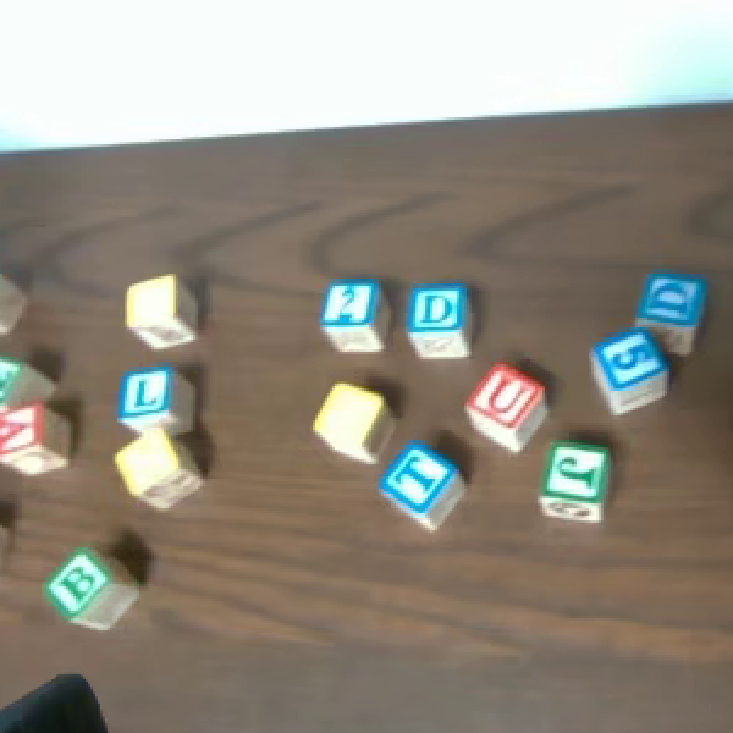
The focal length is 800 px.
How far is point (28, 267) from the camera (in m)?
0.556
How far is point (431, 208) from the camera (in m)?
0.514
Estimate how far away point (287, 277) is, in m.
0.511
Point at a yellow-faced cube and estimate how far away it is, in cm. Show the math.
Position in the image: (353, 426)
Edge pixels: (323, 405), (386, 437)
Size in pixels = √((386 − 323)² + (437 − 405)²) = 71 px
Real size ≈ 3.8 cm
Depth = focal length × real size / size in pixels = 800 × 3.8 / 71 = 42.8 cm
